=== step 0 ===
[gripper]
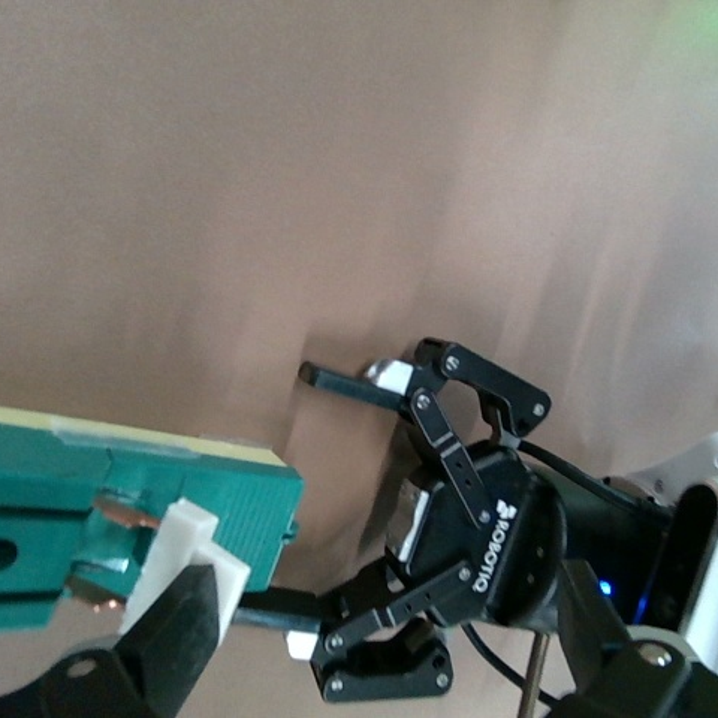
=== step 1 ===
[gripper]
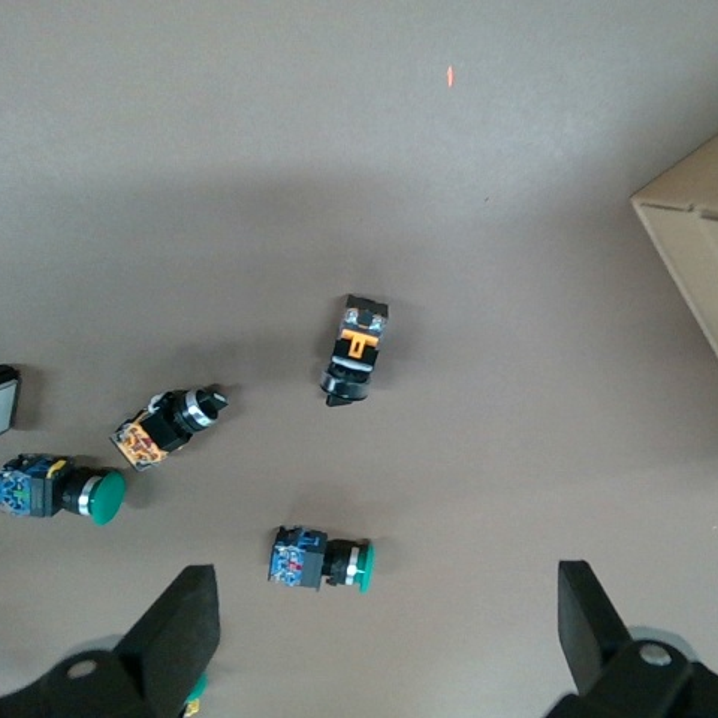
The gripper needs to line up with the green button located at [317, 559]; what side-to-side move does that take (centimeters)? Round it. Left by 7 cm
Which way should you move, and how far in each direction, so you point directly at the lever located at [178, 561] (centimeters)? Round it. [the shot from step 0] Left by 5 cm, up by 1 cm
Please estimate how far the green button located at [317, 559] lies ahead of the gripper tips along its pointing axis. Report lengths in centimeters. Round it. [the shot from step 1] 27 cm
